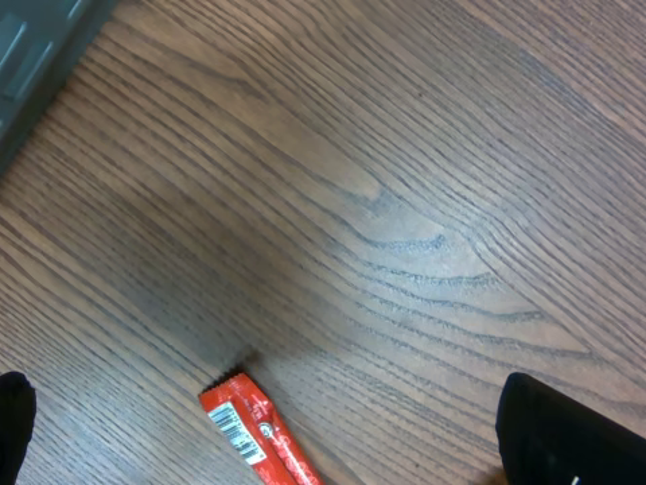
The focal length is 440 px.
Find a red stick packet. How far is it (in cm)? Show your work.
Position in the image: (236, 403)
Edges: (241, 455), (283, 421)
Apparent size = sqrt((283 - 241)**2 + (455 - 421)**2) = 54 px
Physical size ~ 2.7 cm
Depth = focal length * physical size / apparent size = 440 * 2.7 / 54 = 22.0 cm
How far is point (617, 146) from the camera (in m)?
0.211
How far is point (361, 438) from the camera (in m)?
0.228
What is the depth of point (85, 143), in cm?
22.0
